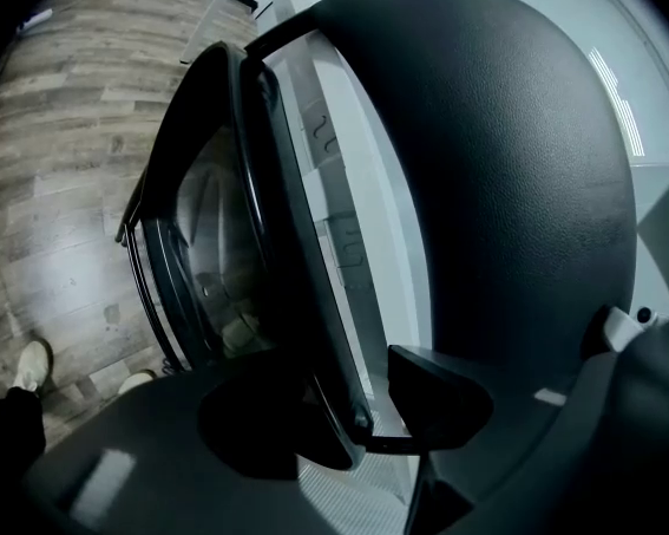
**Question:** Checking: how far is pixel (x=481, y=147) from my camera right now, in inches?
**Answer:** Around 3.5 inches

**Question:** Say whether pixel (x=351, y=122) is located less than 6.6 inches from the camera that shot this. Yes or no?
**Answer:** Yes

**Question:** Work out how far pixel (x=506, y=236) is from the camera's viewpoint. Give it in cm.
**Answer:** Around 9.4 centimeters

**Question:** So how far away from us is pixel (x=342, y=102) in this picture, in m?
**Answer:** Around 0.103 meters

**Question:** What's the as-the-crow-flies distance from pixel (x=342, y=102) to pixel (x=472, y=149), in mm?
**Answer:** Around 104 millimeters

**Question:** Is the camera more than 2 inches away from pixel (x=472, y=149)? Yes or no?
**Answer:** Yes

